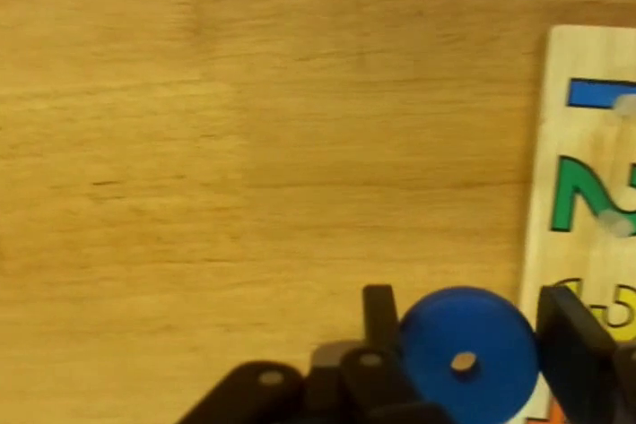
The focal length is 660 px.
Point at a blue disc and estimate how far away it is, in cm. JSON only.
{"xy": [461, 324], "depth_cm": 16.6}
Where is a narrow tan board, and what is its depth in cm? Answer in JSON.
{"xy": [625, 71], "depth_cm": 23.6}
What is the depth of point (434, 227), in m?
0.261
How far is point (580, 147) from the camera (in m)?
0.243
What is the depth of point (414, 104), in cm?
25.0
